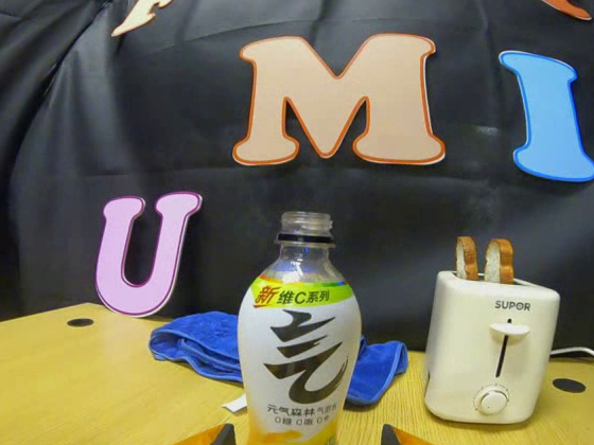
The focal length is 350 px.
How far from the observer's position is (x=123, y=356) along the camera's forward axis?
457 mm

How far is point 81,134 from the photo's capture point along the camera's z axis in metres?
0.738

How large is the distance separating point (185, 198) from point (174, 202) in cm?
2.8

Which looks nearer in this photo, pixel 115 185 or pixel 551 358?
pixel 551 358

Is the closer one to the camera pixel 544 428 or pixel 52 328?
pixel 544 428

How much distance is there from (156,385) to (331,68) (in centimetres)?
70.4

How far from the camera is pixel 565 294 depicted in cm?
44.1

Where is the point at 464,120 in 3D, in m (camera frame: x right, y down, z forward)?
(0.290, -0.224, 0.538)

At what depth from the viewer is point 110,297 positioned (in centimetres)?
70.4

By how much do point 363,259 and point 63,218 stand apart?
73.3cm

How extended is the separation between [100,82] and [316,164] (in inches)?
26.45

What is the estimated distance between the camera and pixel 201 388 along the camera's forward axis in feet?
1.197

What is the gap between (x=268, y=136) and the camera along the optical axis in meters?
0.660

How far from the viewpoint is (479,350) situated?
10.62 inches

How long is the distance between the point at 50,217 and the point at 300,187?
2.117ft

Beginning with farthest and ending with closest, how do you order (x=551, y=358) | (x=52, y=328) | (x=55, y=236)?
(x=55, y=236), (x=52, y=328), (x=551, y=358)

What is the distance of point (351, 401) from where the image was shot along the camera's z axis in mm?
322

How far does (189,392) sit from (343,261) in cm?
37.1

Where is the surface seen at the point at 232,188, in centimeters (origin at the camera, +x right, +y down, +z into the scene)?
(-12.6, -8.0, 66.6)

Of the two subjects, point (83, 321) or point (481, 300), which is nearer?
point (481, 300)

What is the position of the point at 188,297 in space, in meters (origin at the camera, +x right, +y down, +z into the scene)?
(-0.233, 0.171, 0.678)

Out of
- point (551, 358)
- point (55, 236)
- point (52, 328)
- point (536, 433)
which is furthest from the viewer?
point (55, 236)

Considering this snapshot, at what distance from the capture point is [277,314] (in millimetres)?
144
